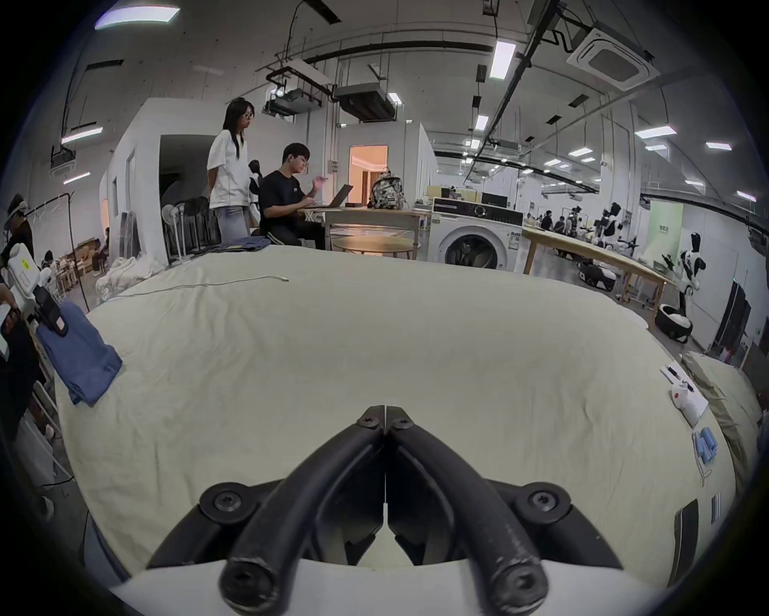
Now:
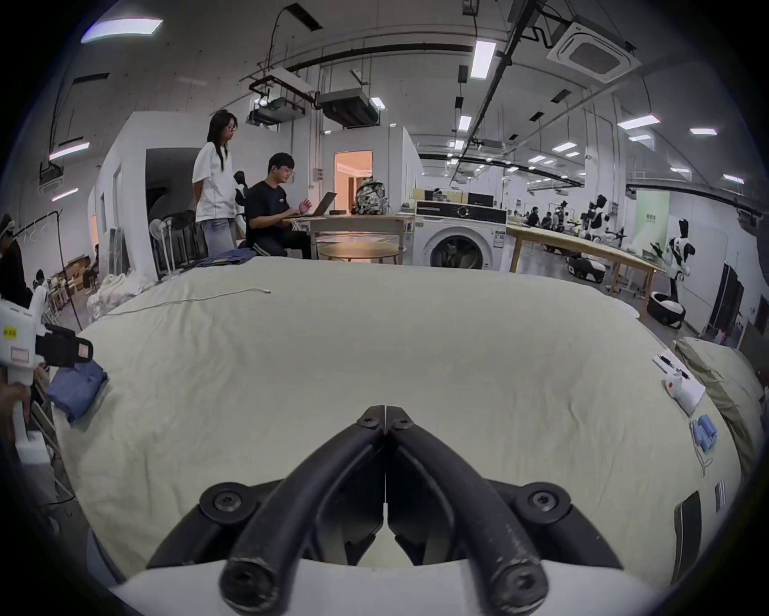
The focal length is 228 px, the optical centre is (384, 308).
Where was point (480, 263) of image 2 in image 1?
[494, 263]
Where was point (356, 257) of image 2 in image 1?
[369, 250]
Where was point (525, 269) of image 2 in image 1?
[537, 272]
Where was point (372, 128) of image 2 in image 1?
[389, 123]
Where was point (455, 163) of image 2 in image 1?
[470, 162]
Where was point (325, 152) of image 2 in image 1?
[340, 145]
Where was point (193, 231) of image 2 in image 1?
[206, 217]
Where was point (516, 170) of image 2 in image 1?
[530, 172]
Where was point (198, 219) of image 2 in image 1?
[212, 206]
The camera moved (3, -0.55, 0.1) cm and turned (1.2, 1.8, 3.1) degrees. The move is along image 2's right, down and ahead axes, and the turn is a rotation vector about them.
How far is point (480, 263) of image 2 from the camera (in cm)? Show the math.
Same point in image 1: (494, 263)
Lens distortion: too large to triangulate
Depth ≈ 140.5 cm
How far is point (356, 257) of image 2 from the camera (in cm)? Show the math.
Same point in image 1: (369, 250)
Lens distortion: small
Corrected for the turn = (369, 250) rotated by (-1.2, -1.8, -3.1) degrees = (359, 256)
Disparity in x = 359 - 356 = 3 px, too small to triangulate
Depth ≈ 165.5 cm
